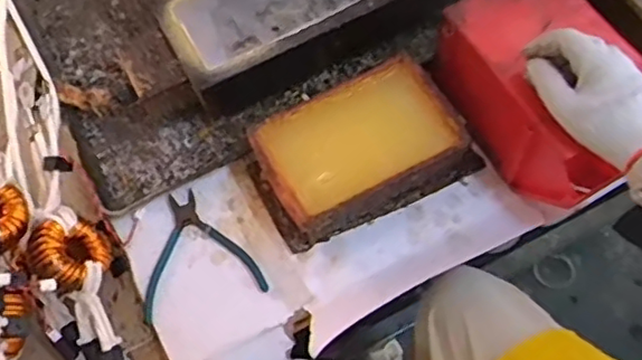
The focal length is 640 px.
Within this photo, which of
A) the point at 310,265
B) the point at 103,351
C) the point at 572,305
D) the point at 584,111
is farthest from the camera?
the point at 572,305

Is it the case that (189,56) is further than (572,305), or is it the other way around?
(572,305)

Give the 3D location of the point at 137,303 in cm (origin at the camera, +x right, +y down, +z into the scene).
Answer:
(-19.4, 13.0, 67.2)

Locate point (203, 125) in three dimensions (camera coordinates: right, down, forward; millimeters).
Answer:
(-138, -64, 747)

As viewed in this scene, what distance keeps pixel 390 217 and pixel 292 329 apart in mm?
157

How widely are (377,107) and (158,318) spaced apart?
318 millimetres

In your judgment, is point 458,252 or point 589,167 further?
point 458,252

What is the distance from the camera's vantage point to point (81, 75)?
0.79 metres

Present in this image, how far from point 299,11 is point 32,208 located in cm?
35.3

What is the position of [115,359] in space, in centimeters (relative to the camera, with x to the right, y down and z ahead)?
(-19.5, 17.1, 60.6)

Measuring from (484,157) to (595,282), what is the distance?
956 mm

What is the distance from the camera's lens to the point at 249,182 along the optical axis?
70.6cm

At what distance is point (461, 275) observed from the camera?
2.337 ft

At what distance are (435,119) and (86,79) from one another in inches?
17.07

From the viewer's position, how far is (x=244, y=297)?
657 mm

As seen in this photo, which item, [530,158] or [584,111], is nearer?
[584,111]

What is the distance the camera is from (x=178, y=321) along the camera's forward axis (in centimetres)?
65.7

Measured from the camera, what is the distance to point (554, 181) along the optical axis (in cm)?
60.9

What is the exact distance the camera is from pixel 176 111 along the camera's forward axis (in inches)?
29.24

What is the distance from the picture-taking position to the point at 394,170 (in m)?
0.66

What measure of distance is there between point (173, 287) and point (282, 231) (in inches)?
5.05

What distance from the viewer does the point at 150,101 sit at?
0.69 m

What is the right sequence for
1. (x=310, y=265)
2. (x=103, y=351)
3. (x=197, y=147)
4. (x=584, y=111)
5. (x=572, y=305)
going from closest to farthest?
1. (x=584, y=111)
2. (x=103, y=351)
3. (x=310, y=265)
4. (x=197, y=147)
5. (x=572, y=305)
